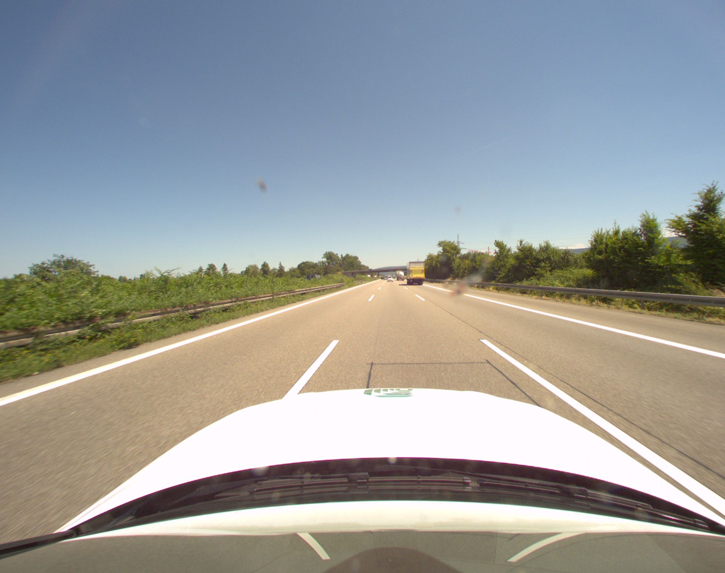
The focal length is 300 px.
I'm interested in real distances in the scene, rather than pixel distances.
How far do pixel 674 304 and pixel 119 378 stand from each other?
17.8 metres

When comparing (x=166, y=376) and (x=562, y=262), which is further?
(x=562, y=262)

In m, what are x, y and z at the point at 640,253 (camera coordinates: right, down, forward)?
(14.94, -1.75, 15.06)

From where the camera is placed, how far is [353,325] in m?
9.55

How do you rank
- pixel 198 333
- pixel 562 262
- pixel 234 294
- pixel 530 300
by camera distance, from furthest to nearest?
pixel 562 262 → pixel 530 300 → pixel 234 294 → pixel 198 333

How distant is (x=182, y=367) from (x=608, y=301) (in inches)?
761

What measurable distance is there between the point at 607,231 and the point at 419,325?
17040mm

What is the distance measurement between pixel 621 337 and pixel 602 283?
12.5 meters

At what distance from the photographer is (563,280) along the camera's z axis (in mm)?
21110

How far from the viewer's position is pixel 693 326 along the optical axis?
7.75m

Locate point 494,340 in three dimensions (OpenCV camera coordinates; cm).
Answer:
(307, 122, 682)

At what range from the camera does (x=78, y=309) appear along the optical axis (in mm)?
7648

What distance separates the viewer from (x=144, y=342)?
7.66 m

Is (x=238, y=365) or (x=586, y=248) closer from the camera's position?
(x=238, y=365)

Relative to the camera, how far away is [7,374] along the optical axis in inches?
203

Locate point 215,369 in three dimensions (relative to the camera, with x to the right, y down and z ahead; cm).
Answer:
(-242, 135, 527)

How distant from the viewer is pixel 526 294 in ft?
69.6

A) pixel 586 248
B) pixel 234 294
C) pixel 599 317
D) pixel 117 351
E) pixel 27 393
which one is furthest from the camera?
pixel 586 248

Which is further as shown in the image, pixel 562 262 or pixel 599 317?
pixel 562 262

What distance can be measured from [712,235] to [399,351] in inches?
593

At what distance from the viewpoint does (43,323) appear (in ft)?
19.8

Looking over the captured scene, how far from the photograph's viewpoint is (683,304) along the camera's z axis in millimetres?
11192

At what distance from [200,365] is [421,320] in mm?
6851
